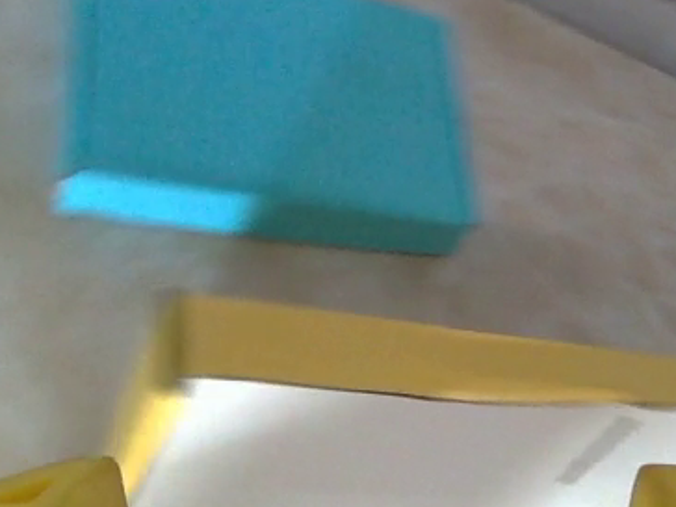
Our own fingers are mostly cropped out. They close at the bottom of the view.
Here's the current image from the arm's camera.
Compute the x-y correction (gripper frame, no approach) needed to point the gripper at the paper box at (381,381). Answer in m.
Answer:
Move 0.001 m to the right and 0.058 m down.
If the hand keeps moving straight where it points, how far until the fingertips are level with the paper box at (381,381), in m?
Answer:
Roughly 0.099 m.
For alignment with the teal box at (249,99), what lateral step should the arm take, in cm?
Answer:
Close to 5.8 cm to the left.
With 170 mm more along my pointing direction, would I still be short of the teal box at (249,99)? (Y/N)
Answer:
Y
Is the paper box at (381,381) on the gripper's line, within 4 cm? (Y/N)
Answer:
N
